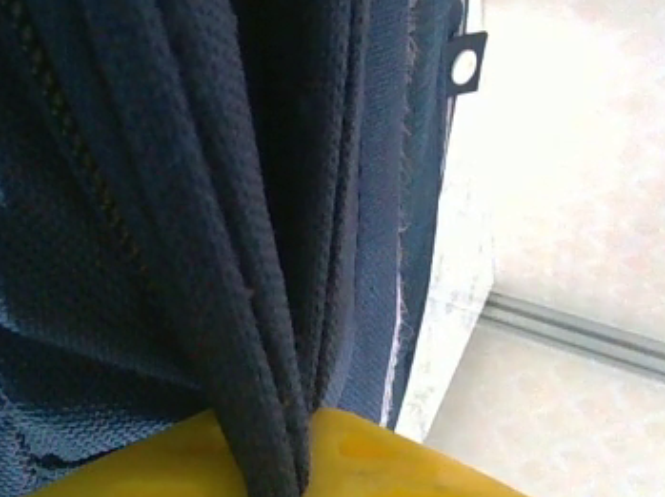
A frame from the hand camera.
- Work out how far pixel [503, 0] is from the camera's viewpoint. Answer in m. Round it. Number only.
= 0.61
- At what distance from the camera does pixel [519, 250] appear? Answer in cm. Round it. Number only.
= 88
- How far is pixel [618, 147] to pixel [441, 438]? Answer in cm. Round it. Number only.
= 42
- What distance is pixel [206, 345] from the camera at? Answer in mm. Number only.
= 60
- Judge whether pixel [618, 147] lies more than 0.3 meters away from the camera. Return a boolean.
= true
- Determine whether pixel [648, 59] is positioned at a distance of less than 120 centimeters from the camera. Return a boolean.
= true
